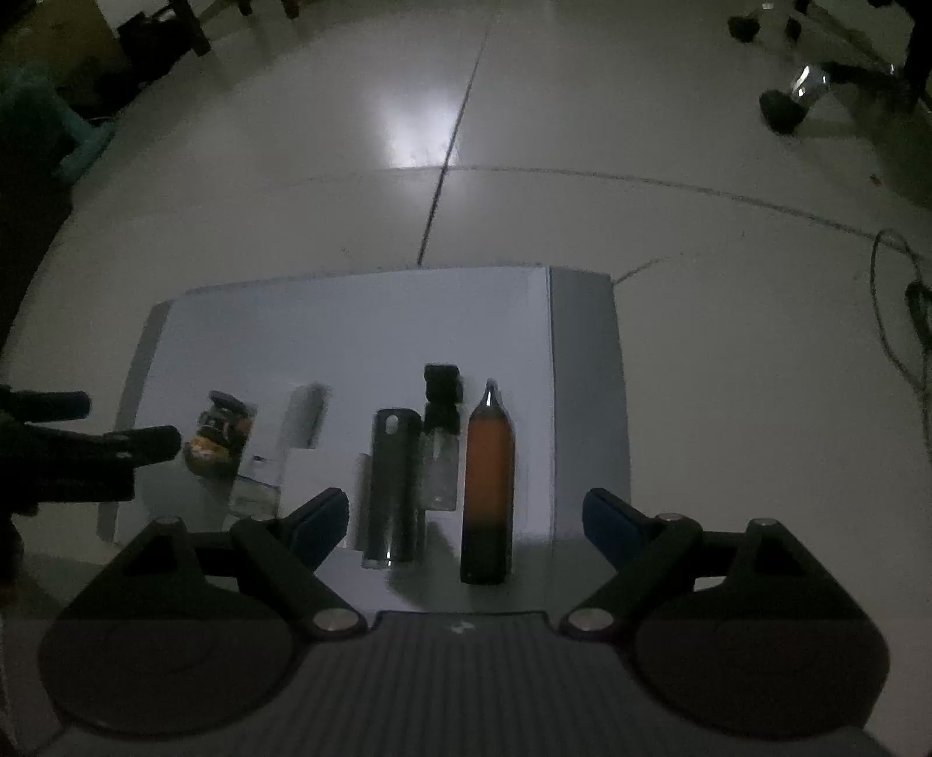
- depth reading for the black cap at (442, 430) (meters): 0.271
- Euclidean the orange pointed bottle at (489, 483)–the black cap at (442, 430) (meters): 0.047
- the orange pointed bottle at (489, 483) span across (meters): 0.029
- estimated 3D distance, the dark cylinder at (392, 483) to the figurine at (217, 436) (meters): 0.139
